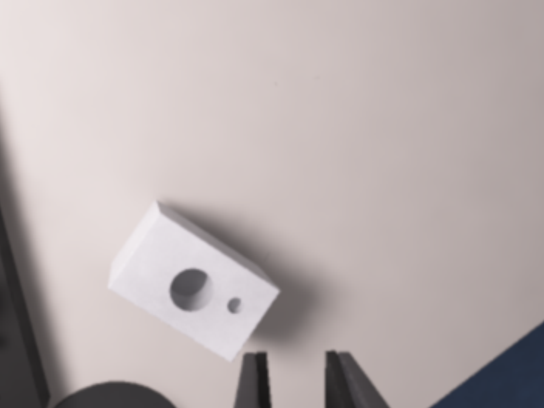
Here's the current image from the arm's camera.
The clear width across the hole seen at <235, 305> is 0.01 m.
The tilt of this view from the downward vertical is 16 degrees.
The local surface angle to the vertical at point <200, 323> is 90 degrees.
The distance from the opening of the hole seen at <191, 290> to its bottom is 0.03 m.
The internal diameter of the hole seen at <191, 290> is 0.02 m.
